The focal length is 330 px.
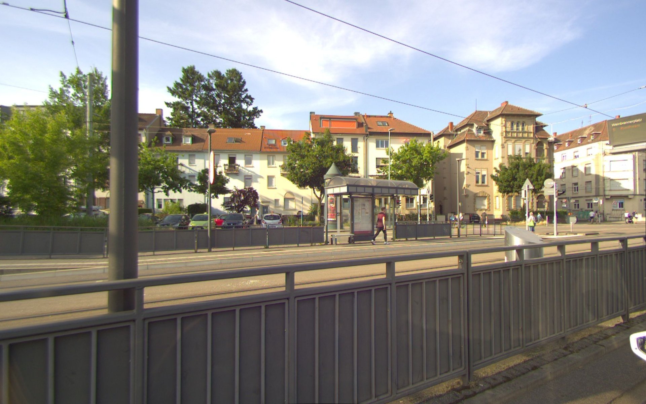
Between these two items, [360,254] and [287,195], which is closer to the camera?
[360,254]

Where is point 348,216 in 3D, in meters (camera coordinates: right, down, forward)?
(1.13, 0.59, 16.29)

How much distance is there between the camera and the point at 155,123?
164 feet

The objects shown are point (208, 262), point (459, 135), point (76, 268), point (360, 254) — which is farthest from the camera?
point (459, 135)

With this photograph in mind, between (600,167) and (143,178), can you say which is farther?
(600,167)

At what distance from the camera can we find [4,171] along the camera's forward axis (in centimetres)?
1899

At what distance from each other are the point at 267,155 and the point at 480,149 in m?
33.1

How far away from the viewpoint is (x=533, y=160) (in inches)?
1653

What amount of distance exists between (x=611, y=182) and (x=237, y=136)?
67046mm

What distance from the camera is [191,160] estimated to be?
47.3 metres

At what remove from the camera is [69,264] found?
336 inches

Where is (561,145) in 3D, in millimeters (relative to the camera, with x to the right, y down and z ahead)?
(50917, -12253, 71437)

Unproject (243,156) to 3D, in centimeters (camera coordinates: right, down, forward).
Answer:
(-1185, -666, 4801)

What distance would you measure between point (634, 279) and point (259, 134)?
49823mm

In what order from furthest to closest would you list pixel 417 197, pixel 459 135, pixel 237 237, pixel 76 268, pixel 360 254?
pixel 459 135 → pixel 417 197 → pixel 237 237 → pixel 360 254 → pixel 76 268

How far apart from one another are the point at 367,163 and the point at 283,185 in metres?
13.0

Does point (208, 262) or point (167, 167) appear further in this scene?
point (167, 167)

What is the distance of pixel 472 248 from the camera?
44.1 feet

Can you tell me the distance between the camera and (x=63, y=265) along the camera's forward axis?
8367mm

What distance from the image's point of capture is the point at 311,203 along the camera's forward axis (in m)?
48.4

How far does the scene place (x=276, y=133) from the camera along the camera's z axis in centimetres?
5146

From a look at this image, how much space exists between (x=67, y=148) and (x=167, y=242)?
1423 centimetres

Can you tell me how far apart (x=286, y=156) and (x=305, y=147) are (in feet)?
8.72
